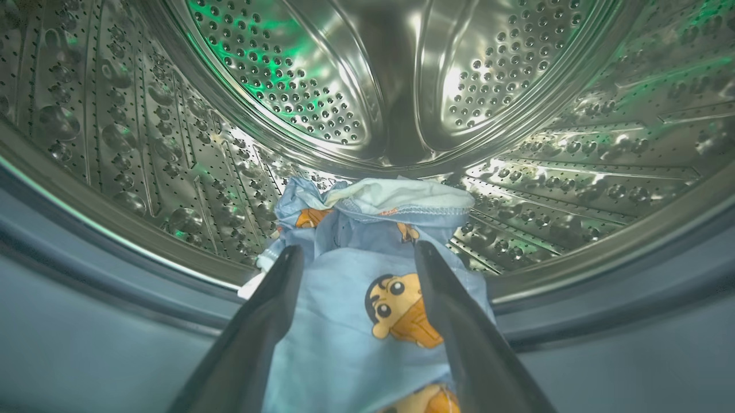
1. Estimate depth: the spot at 446,153. Roughly is fine.
Roughly 37 cm.
2. Tell me the distance between the camera and the spot at 378,160. Roughly is fine.
Roughly 39 cm.
3. What distance is the spot at 440,148 from the camera at? Roughly is fine.
Roughly 37 cm.
4. Measure the spot at 440,148 to the spot at 446,153, straight line. Roughly is fine.
Roughly 1 cm.
